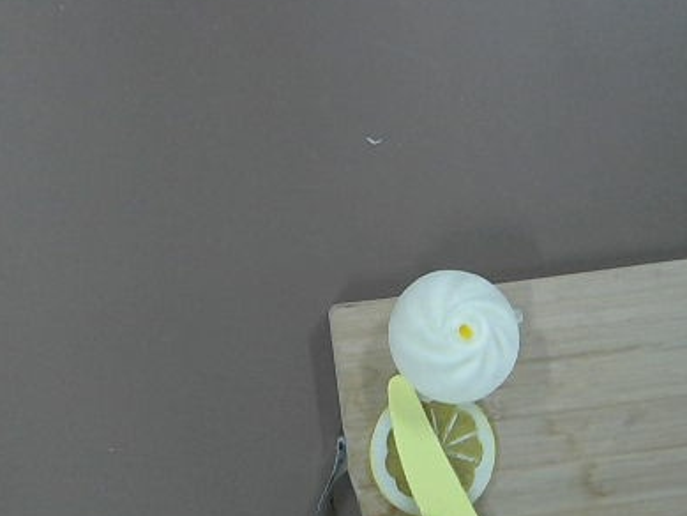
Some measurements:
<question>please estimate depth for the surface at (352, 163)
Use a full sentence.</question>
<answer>Judging by eye, the surface at (352, 163) is 43 centimetres from the camera.</answer>
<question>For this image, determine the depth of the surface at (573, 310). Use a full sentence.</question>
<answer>The z-distance from the camera to the surface at (573, 310) is 41 centimetres.</answer>
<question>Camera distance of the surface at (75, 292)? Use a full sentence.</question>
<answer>The surface at (75, 292) has a depth from the camera of 41 centimetres.</answer>
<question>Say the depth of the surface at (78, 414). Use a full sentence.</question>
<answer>Along the camera's viewing axis, the surface at (78, 414) is 40 centimetres out.</answer>
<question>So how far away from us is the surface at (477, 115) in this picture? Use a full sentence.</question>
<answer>Looking through the camera, the surface at (477, 115) is about 43 centimetres away.</answer>
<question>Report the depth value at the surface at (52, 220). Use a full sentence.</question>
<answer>The estimated depth of the surface at (52, 220) from the camera is 41 centimetres.</answer>
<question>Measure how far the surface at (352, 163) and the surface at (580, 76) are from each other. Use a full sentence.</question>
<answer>The Euclidean distance from the surface at (352, 163) to the surface at (580, 76) measures 13 centimetres.</answer>
